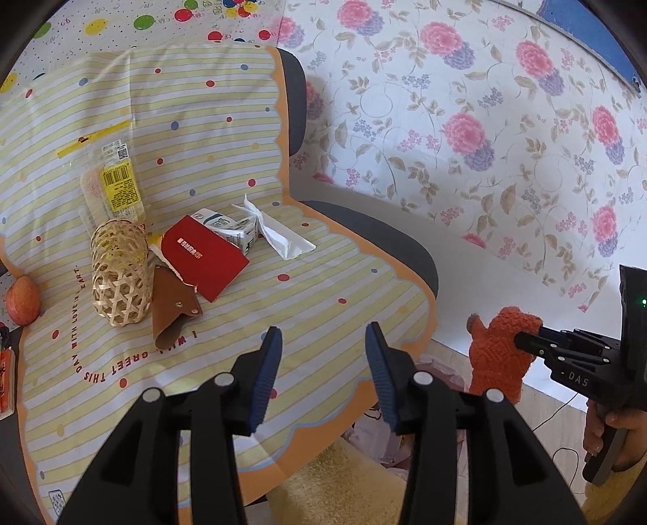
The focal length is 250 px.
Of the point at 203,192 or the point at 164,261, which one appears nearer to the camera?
the point at 164,261

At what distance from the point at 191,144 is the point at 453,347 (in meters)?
0.987

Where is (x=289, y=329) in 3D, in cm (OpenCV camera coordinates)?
(-3.4, 5.9, 24.9)

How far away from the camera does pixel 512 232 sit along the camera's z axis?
526 millimetres

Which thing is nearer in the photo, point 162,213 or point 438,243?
point 162,213

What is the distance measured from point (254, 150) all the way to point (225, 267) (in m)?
0.257

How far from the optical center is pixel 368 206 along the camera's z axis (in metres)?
0.730

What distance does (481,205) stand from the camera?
54.6cm

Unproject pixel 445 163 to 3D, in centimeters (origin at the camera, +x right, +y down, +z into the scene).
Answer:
(31.7, -28.2, 54.6)

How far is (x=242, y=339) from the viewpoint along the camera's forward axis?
0.227 meters

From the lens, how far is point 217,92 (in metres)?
0.309

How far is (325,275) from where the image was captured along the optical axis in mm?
327

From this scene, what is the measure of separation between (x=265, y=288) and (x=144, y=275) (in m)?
0.143

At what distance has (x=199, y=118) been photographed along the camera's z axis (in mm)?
309

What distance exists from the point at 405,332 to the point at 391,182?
509 millimetres

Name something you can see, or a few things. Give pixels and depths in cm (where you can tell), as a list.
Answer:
- cream fluffy rug (343,484): 20.5 cm
- crumpled white tissue (279,232)

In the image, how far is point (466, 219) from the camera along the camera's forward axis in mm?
588

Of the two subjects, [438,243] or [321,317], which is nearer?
[321,317]
